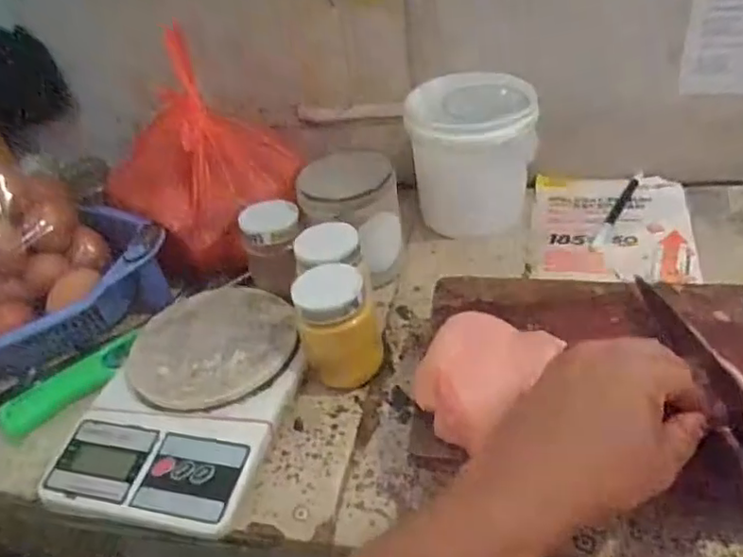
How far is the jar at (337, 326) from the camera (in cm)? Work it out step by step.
Endpoints: (323, 264), (351, 389)
Real size ≈ 9.9 cm
Apparent size = √((351 − 323)² + (389 − 264)²) = 128 px
Focal length ≈ 610 px
Distance from the camera = focal length × real size ÷ apparent size = 610 × 9.9 ÷ 128 = 47.2 cm
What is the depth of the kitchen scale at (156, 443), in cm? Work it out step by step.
Endpoints: (240, 285), (126, 522)
Real size ≈ 19.8 cm
Apparent size = √((240 − 126)² + (522 − 285)²) = 263 px
Distance from the camera = focal length × real size ÷ apparent size = 610 × 19.8 ÷ 263 = 45.9 cm
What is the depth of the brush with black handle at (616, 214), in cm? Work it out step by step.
Endpoints: (640, 173), (596, 249)
Real size ≈ 8.8 cm
Apparent size = √((640 − 596)² + (249 − 173)²) = 88 px
Distance from the camera = focal length × real size ÷ apparent size = 610 × 8.8 ÷ 88 = 61.0 cm
